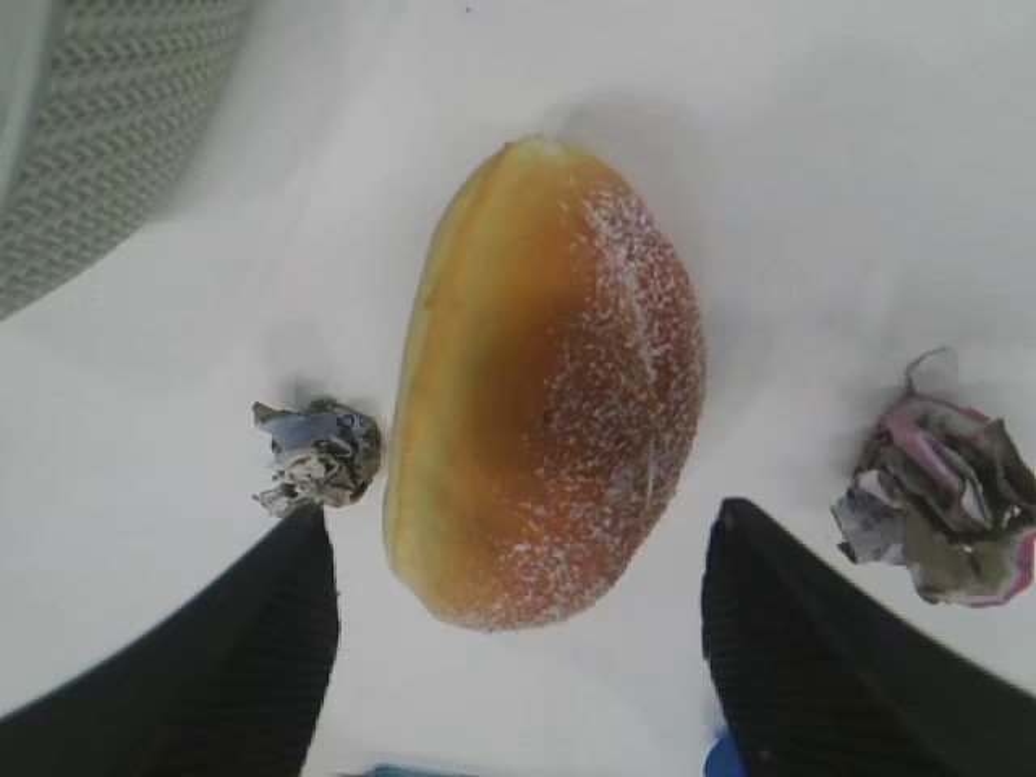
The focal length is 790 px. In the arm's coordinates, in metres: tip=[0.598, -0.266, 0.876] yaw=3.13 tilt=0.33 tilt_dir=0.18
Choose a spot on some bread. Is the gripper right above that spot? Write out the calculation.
Bread: at (547, 381)
Where the gripper would land: (555, 441)
Gap right in the picture ≈ -0.002 m
Gap up in the picture ≈ 0.010 m
Picture right, in the arm's axes = (cos(yaw), sin(yaw)) = (cos(3.13), sin(3.13)) = (-1.000, 0.012)
Picture up, in the arm's axes = (-sin(yaw), cos(yaw)) = (-0.012, -1.000)
Move = gap right × picture right + gap up × picture up = -0.002 × (-1.000, 0.012) + 0.010 × (-0.012, -1.000) = (0.002, -0.010) m
Target = tip + move = (0.598, -0.266) + (0.002, -0.010) = (0.600, -0.276) m
Distance to move = √(0.002² + (-0.010)²) = 0.010 m
Lined up (within 0.02 m)? 0.010 < 0.02, so yes
